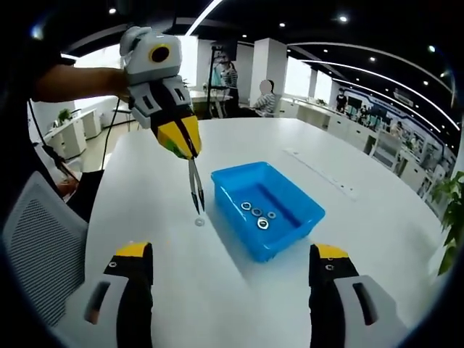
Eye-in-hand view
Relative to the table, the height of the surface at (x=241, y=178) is 26 mm.
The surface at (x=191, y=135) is 142 mm above the table.
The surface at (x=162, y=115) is 165 mm above the table.
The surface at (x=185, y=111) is 165 mm above the table.
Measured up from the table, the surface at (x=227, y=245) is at 0 mm.
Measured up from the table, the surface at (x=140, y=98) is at 187 mm.
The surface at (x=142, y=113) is 170 mm above the table.
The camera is 198 mm above the table.
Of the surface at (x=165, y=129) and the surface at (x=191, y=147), the surface at (x=191, y=147) is lower.
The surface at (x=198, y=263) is 0 mm above the table.
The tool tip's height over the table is 76 mm.
